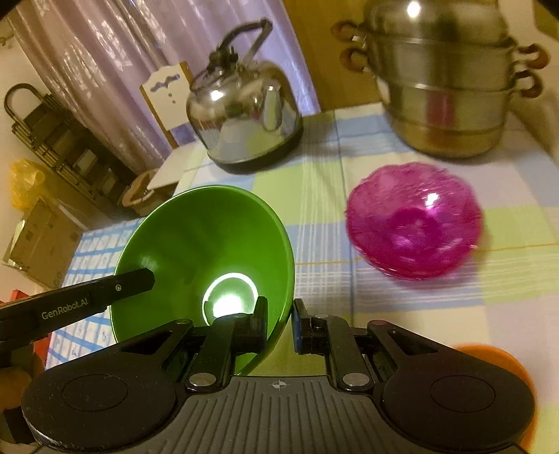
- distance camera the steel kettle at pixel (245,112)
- 43.0 cm.
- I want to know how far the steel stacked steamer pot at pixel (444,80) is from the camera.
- 26.4 cm.
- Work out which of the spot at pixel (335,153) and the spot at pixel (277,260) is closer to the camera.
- The spot at pixel (277,260).
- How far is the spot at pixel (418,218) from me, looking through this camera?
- 33.0 cm.
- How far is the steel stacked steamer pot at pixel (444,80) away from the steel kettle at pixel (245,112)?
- 34.0 cm.
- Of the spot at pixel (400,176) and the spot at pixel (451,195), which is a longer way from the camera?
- The spot at pixel (400,176).
